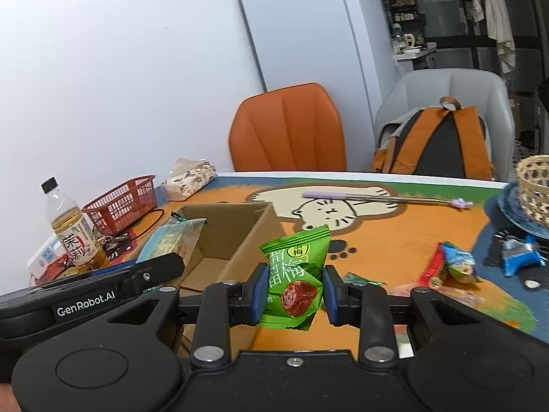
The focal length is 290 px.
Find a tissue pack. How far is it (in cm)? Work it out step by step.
Position in the image: (190, 177)
Edges: (175, 161), (198, 191)
Size in the image = √((198 − 175)² + (191 − 161)²) = 38 px
Real size ≈ 10.0 cm
Depth = focal length × real size / size in the image = 290 × 10.0 / 38 = 76.3 cm
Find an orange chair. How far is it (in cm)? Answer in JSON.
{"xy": [287, 129], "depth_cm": 119.4}
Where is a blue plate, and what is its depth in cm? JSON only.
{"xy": [520, 212], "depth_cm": 31.2}
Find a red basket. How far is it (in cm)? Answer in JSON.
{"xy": [122, 203], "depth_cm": 63.2}
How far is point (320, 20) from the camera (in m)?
0.999
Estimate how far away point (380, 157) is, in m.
0.834
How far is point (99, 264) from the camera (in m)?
0.424
